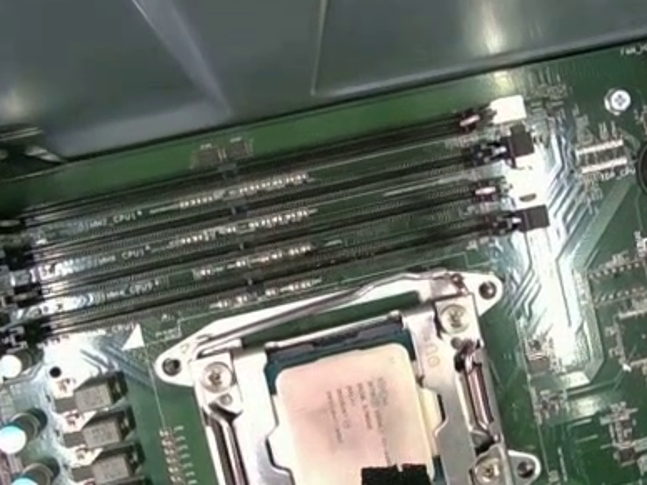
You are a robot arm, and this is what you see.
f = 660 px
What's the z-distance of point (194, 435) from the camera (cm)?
19.3 centimetres from the camera.
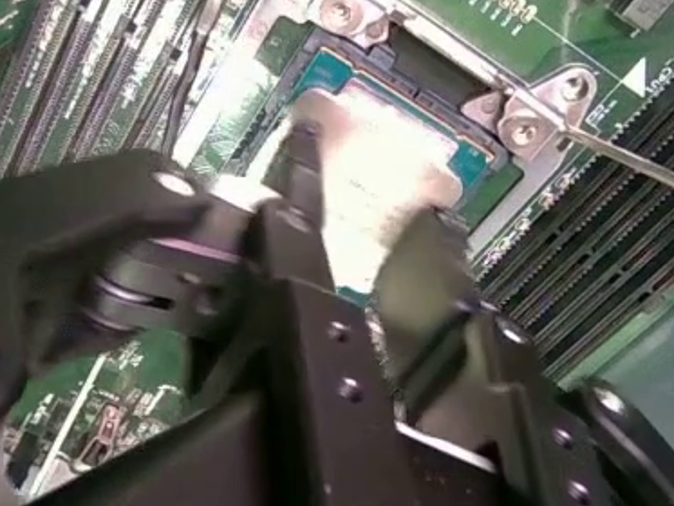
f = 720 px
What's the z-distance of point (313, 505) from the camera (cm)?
6.5 centimetres from the camera.
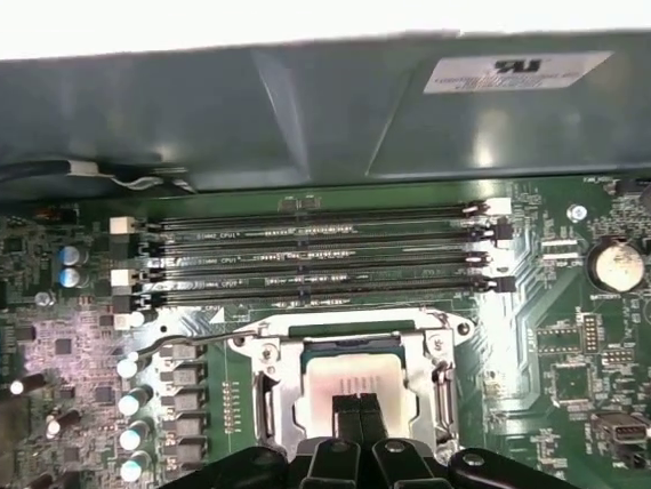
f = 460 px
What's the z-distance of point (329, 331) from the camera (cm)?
18.9 centimetres from the camera.
